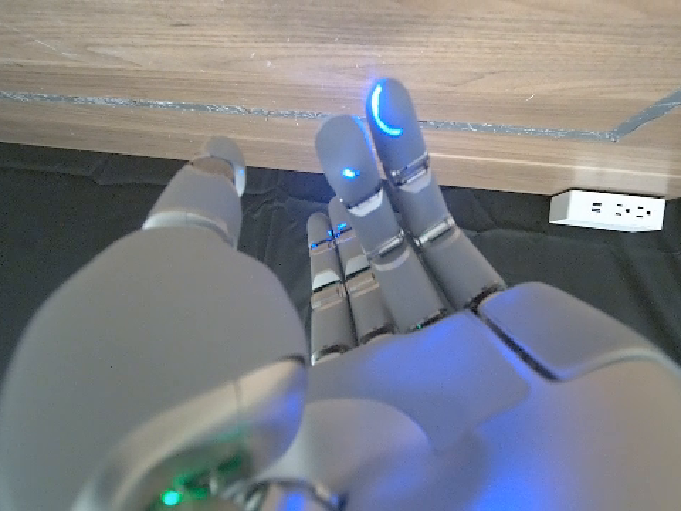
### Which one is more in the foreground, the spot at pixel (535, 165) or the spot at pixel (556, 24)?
spot at pixel (556, 24)

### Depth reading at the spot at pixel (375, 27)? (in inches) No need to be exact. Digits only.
8

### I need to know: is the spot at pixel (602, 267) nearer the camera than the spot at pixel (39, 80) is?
No.

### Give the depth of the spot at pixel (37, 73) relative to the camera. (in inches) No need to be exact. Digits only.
14

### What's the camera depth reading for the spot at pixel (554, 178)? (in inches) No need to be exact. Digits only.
17

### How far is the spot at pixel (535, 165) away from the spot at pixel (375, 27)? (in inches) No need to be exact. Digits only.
12

